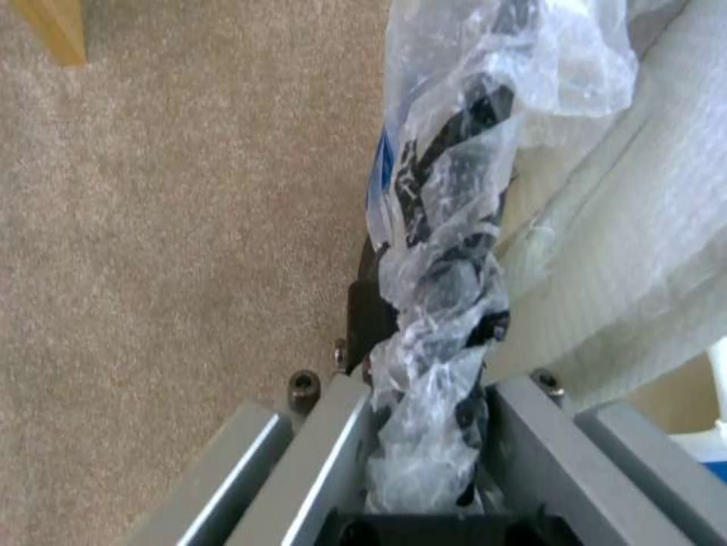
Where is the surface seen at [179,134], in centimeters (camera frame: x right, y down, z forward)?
(-16.2, -9.5, 32.6)

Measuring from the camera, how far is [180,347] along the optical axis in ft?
0.996

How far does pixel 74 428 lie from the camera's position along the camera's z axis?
0.925 feet

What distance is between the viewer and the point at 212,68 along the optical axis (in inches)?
13.35

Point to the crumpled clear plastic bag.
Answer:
(442, 302)

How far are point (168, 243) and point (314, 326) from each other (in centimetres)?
13.5

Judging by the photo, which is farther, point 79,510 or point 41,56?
point 41,56

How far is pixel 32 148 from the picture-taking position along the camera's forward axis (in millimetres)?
303

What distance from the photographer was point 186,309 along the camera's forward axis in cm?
30.8

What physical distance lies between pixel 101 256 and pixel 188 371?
0.331ft

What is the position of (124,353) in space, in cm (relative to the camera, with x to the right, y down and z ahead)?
(-19.2, 4.7, 29.5)

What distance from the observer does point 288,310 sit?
0.324 metres

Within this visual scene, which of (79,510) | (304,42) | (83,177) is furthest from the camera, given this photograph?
(304,42)

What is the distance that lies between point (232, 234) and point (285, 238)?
0.045 meters

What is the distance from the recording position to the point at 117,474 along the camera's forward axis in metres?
0.283

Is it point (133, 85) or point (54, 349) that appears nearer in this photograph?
point (54, 349)

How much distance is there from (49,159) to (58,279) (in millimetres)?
78

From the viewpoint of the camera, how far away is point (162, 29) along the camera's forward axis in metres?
0.335
